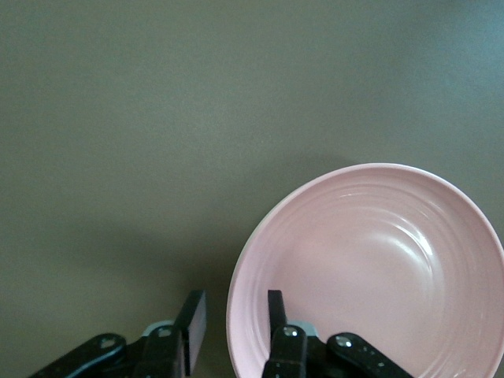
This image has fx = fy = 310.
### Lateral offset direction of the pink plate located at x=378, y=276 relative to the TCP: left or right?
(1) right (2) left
1

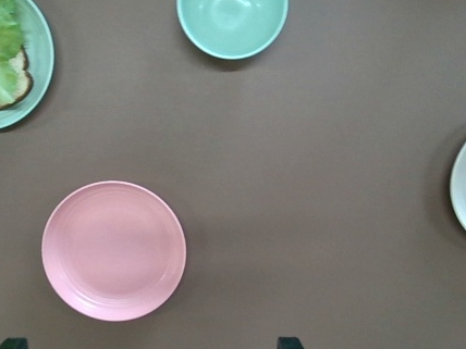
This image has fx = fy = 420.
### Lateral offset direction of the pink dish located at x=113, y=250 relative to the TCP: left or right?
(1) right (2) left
2

